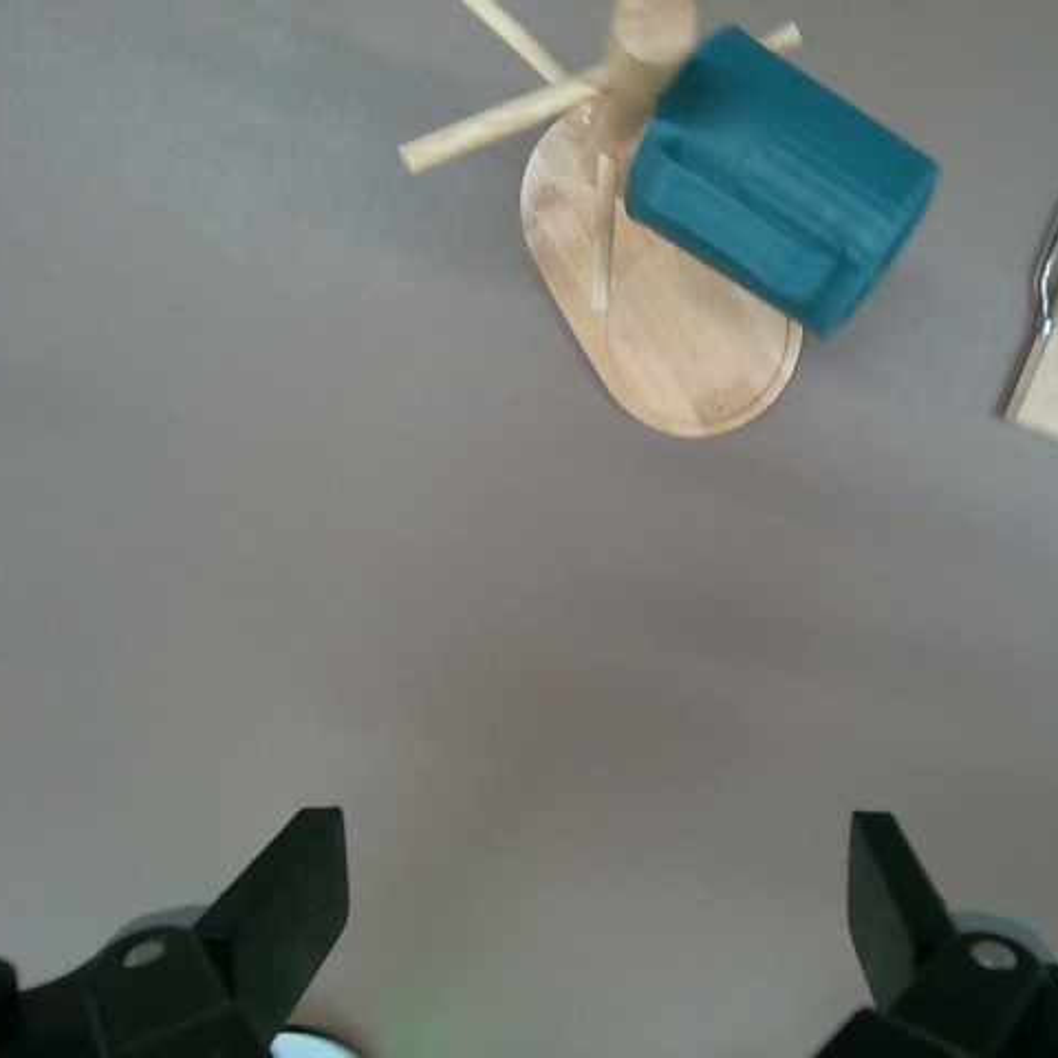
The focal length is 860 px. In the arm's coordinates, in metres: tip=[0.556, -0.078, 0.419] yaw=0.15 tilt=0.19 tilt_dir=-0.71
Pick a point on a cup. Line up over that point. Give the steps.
Cup: pixel (785, 179)
Spot straight below the gripper: (553, 487)
Error right in the image ~ 0.081 m
Error up in the image ~ 0.150 m
Image right, in the arm's axes = (cos(yaw), sin(yaw)) = (cos(0.15), sin(0.15)) = (0.989, 0.149)
Image up, in the arm's axes = (-sin(yaw), cos(yaw)) = (-0.149, 0.989)
Move = error right * image right + error up * image up = 0.081 * (0.989, 0.149) + 0.150 * (-0.149, 0.989) = (0.058, 0.160) m
Goal = tip + move = (0.556, -0.078) + (0.058, 0.160) = (0.614, 0.082) m
Length of the move = sqrt(0.058**2 + 0.160**2) = 0.170 m
Lined up to begin with (within 0.02 m)? 0.170 >= 0.02, so no
